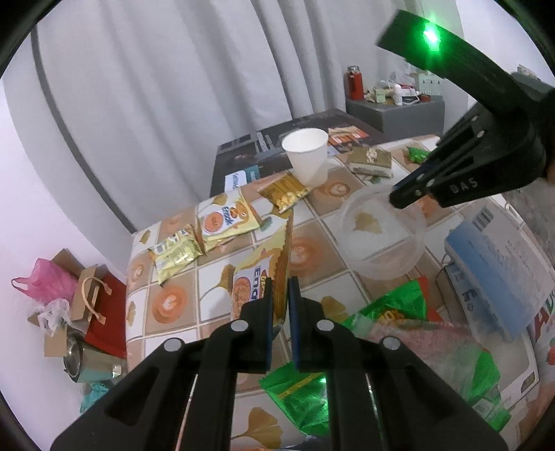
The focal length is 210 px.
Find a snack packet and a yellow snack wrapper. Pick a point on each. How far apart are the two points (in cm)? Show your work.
Snack packet: pixel (226, 215), depth ≈ 34.2 cm
Yellow snack wrapper: pixel (172, 254), depth ≈ 31.5 cm
Difference across the image ≈ 10.7 cm
Depth difference = 34.2 − 31.5 = 2.7 cm
Total distance = √(difference across the image² + depth difference²) = √(10.7² + 2.7²) = 11.0 cm
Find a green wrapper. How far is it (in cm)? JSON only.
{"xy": [417, 155], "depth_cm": 31.9}
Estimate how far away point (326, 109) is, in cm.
90.7
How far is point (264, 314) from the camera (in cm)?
8.2
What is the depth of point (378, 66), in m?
0.834
